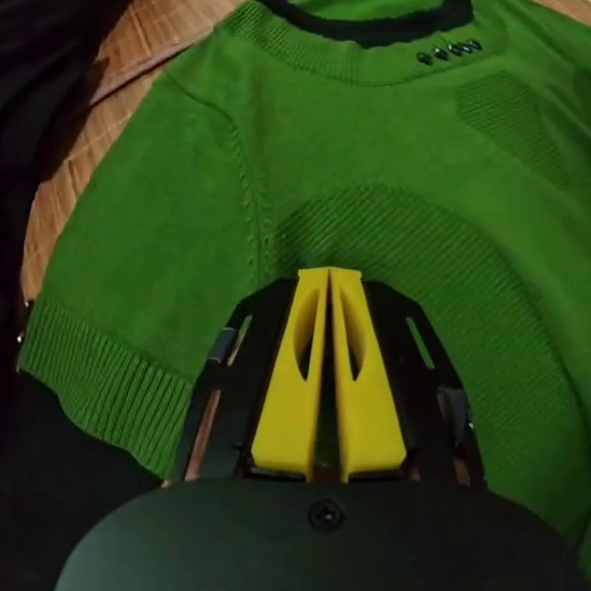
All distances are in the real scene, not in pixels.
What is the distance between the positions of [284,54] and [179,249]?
0.536ft

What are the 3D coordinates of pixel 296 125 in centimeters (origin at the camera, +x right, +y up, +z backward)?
(-0.1, 10.7, -17.3)

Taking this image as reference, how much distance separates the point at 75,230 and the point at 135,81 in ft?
0.450

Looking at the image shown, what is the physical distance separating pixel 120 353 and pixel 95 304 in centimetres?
3.7

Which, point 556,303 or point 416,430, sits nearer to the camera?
point 416,430

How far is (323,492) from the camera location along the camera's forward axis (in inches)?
1.99

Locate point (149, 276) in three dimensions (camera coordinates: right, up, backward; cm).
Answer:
(-8.5, 1.0, -16.4)

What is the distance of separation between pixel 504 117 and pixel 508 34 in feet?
0.441

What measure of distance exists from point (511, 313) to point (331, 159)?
5.68 inches

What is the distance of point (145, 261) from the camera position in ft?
0.544

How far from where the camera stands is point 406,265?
0.160 meters

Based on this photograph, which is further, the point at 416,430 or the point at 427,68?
the point at 427,68

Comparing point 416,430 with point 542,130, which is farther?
point 542,130

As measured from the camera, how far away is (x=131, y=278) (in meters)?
0.165

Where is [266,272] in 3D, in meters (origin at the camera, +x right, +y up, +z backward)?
(-0.015, 0.012, -0.158)

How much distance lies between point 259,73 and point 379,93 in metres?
0.086

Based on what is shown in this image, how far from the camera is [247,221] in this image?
0.164m

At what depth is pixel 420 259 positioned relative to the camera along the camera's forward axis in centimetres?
16.0

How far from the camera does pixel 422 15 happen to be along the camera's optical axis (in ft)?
0.596

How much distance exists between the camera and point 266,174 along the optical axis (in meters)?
0.169

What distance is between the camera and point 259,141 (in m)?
0.171
